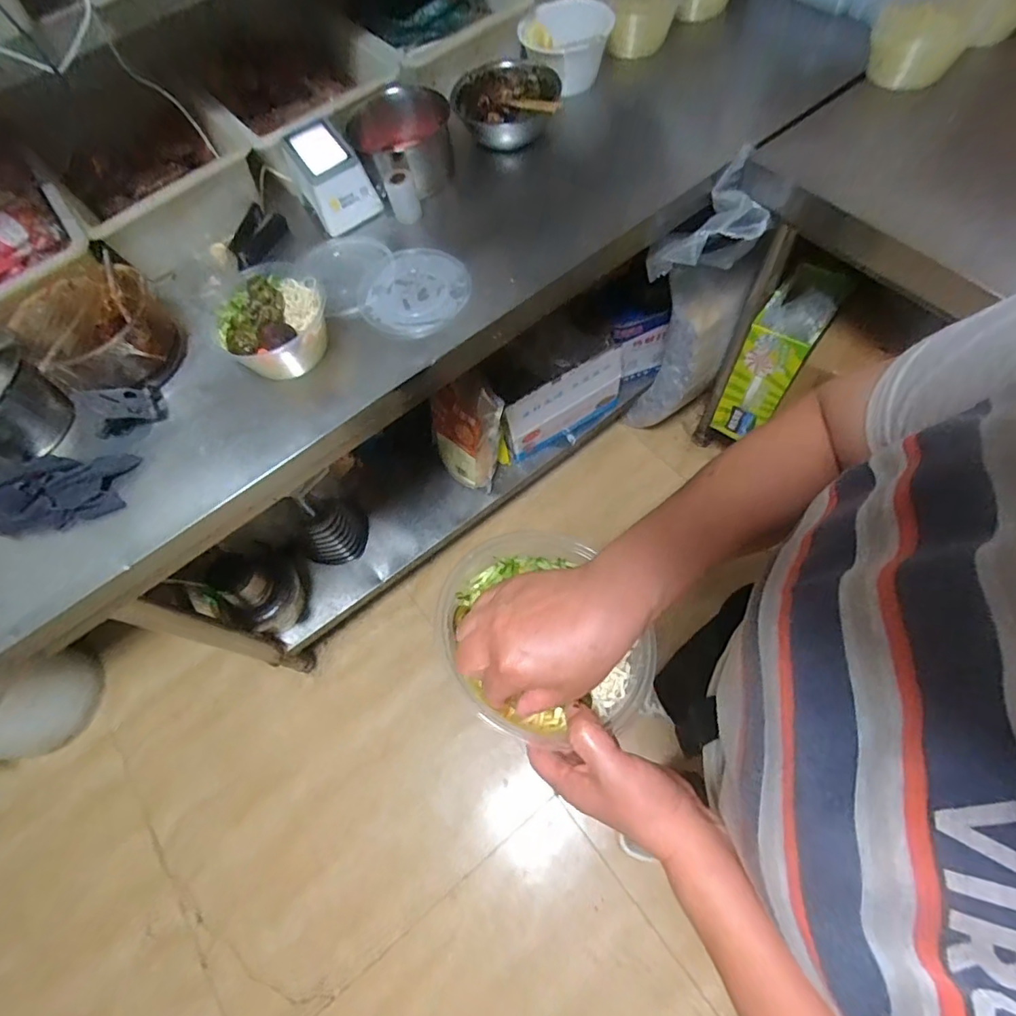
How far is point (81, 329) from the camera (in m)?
0.711
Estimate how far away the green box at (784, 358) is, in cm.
117.3
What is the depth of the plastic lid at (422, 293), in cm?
77.9
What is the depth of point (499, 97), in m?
0.871
